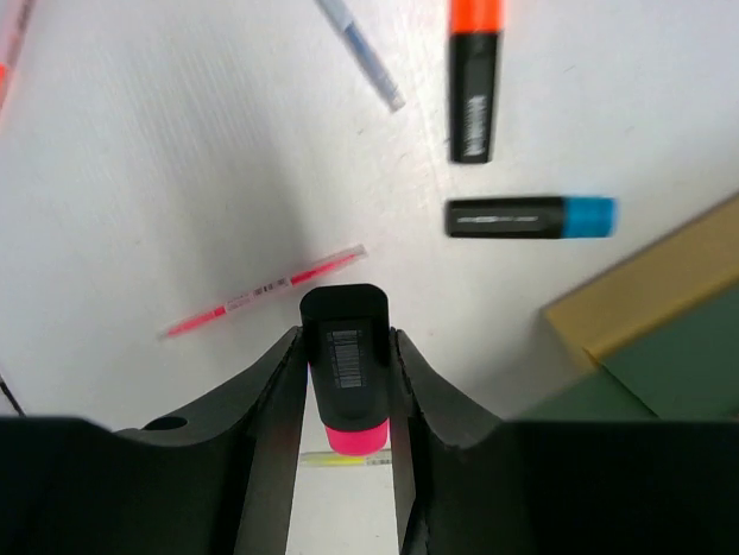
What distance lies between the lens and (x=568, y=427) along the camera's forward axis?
0.034m

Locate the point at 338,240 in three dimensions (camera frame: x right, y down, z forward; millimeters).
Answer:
(-21, -24, 311)

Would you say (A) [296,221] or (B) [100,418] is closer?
(A) [296,221]

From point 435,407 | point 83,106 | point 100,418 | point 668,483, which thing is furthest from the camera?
point 100,418

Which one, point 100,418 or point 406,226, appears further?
point 100,418

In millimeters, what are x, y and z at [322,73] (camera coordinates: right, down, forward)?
(-28, -123, 282)

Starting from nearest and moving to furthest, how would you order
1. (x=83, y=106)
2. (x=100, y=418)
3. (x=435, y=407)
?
(x=435, y=407) → (x=83, y=106) → (x=100, y=418)

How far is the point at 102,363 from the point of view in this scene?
1.075ft

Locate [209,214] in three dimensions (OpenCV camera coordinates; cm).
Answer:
(-10.4, -4.1, 30.3)

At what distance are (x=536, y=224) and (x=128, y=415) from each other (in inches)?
12.54

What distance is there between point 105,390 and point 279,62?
25.8 cm

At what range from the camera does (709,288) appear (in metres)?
0.239

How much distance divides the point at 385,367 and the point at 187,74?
231 mm

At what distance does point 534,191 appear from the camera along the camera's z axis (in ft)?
1.007

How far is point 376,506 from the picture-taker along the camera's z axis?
0.371 m

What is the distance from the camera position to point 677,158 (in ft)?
0.999

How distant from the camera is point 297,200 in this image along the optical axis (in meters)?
0.302

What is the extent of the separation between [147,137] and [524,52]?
237 millimetres

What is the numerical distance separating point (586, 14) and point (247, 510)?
32.2cm

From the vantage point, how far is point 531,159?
0.988 ft

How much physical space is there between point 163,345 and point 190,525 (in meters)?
0.298

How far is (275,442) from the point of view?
8.8 cm
